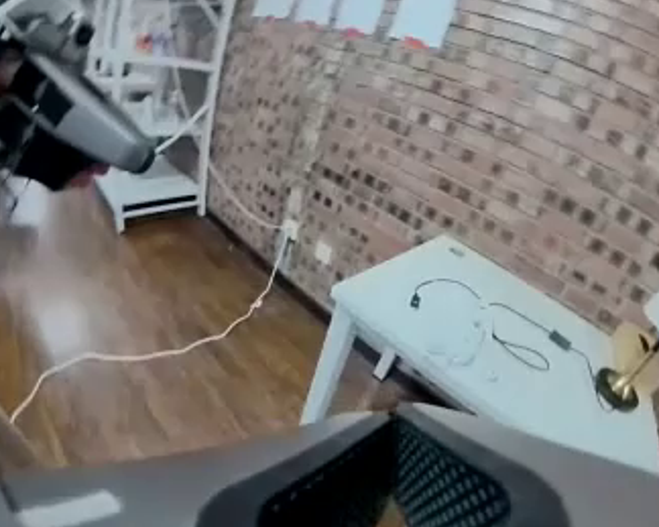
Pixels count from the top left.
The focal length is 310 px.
* **point (x=633, y=151) depth value (mm):** 557
* **sensor-to-point (x=570, y=1) distance (mm):** 541
* **point (x=513, y=72) range from camera (mm):** 729
* **further back: point (x=592, y=383) or point (x=332, y=281):** point (x=332, y=281)
* **nearer of point (x=245, y=334) and point (x=540, y=98):** point (x=540, y=98)
* **point (x=592, y=383) / point (x=513, y=72) distance (mm):** 909
